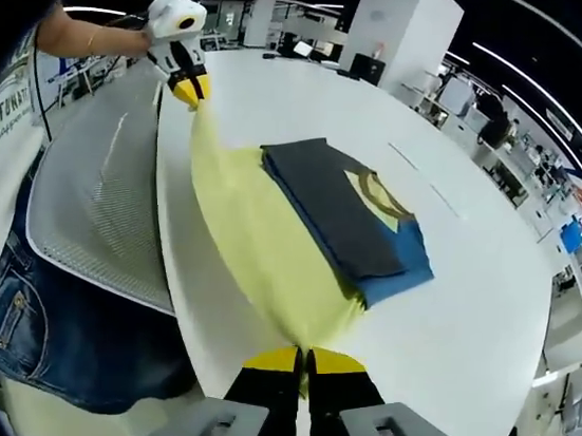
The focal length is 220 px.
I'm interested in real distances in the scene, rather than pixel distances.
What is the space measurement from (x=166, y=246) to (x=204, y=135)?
0.473 feet

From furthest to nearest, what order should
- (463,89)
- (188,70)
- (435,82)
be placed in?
(435,82) > (463,89) > (188,70)

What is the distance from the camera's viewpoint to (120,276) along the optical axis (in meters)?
0.163

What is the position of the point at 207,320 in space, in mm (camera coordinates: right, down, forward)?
(-88, 104, 204)

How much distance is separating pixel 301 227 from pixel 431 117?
2.911 metres

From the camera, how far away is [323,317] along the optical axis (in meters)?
0.226

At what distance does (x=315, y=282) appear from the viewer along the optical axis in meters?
0.254

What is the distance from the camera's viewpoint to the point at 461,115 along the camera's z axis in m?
1.730

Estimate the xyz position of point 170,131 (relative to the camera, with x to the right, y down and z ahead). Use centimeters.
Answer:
(-26.8, -20.0, 42.2)

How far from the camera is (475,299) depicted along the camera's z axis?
275mm

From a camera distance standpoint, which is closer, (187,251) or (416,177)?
(187,251)

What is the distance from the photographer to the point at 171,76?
23.3 cm

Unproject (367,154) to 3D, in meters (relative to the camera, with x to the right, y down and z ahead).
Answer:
(0.174, -0.150, 0.484)

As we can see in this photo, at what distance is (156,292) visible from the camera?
0.202m

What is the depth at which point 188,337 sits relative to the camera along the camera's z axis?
0.187 meters

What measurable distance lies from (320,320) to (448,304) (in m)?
0.214

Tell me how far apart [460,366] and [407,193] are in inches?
13.50

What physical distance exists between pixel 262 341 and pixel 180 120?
0.508m

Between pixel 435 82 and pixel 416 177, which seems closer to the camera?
pixel 416 177

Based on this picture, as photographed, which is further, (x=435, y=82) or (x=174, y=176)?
(x=435, y=82)

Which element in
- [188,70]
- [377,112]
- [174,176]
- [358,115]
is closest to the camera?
[188,70]

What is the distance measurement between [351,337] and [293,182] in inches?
9.62

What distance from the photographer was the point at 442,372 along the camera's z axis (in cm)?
19.0
